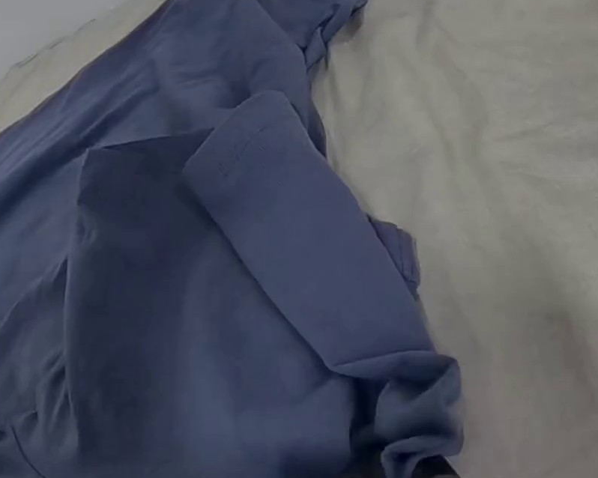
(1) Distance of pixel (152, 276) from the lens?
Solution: Maybe 6.6 inches.
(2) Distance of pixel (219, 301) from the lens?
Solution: Maybe 6.2 inches.
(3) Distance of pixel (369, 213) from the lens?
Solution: Maybe 6.7 inches.
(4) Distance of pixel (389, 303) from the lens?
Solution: Maybe 5.0 inches.
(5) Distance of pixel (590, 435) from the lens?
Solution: Maybe 3.5 inches.
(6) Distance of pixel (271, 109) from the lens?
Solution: Maybe 6.7 inches.
